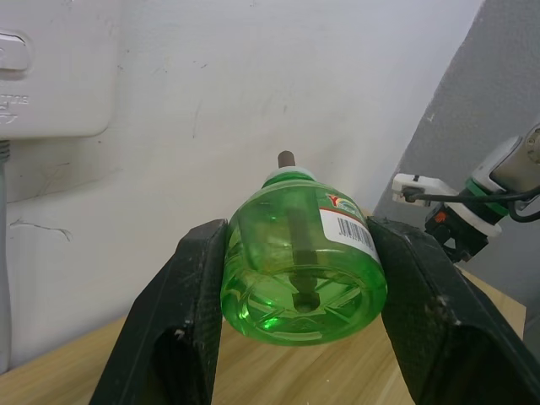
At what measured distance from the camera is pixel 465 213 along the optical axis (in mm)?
321

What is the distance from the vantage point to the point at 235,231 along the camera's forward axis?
88mm

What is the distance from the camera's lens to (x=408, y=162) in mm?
697

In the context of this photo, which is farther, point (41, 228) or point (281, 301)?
point (41, 228)

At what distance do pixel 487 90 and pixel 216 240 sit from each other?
2.200 ft

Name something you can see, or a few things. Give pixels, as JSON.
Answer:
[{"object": "clear green plastic liquid bottle", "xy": [303, 262]}]

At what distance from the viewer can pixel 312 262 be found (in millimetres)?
72

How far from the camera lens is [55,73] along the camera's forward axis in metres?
0.123

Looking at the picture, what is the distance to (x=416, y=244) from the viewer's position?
0.073 meters

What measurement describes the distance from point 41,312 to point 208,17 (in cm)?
22.5

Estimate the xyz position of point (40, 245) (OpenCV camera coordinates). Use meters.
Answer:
(-0.136, 0.026, 0.194)

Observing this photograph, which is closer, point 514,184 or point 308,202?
point 308,202

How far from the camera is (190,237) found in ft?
0.268

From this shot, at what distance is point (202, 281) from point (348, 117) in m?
0.378

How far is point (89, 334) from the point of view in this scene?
0.810ft

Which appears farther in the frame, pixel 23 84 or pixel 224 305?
pixel 23 84

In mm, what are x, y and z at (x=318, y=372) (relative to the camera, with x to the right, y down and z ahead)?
(42, 152, 293)

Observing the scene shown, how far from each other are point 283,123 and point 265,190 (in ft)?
0.769
